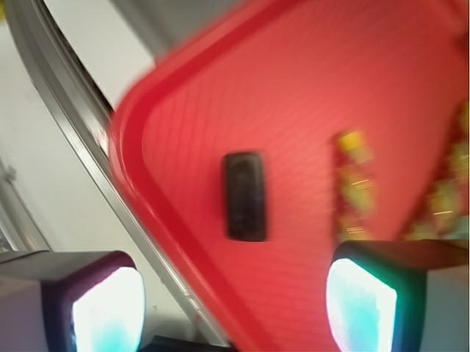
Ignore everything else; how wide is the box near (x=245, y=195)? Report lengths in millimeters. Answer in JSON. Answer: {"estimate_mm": 28}
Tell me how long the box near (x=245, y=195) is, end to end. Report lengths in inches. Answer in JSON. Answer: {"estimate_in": 2.4}
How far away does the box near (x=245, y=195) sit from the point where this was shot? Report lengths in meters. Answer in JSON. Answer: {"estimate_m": 0.166}
